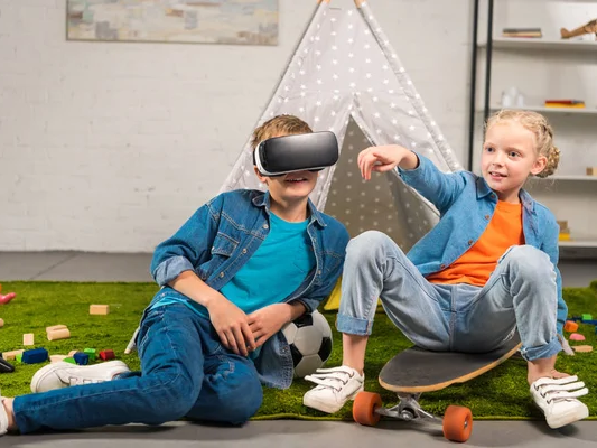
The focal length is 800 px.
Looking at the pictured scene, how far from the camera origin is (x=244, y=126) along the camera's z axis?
5424 mm

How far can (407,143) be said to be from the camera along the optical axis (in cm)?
291

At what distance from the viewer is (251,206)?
2.11 metres

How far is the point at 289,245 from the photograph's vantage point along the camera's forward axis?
2.09 metres

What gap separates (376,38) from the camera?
3.04 m

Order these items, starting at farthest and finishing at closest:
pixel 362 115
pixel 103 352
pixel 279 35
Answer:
pixel 279 35 > pixel 362 115 > pixel 103 352

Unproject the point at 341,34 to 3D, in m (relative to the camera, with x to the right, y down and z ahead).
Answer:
(0.16, -0.72, 3.05)

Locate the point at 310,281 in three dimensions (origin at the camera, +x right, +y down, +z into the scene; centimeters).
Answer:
(3, 15, 209)

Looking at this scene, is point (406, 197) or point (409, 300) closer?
point (409, 300)

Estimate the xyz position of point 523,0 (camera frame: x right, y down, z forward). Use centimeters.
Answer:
(152, -150, 539)

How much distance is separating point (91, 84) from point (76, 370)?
12.1ft

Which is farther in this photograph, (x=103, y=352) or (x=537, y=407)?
(x=103, y=352)

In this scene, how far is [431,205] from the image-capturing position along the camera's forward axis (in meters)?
2.82

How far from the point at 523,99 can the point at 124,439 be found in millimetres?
4355

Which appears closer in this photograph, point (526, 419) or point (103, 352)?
point (526, 419)

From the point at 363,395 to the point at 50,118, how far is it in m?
4.09

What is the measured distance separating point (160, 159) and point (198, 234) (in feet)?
11.3

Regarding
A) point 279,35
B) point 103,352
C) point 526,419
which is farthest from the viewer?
point 279,35

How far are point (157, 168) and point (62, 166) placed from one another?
63 cm

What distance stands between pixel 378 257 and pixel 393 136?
3.82 feet

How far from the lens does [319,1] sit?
9.94ft

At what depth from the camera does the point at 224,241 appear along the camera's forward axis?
205 cm

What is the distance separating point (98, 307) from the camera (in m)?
3.21
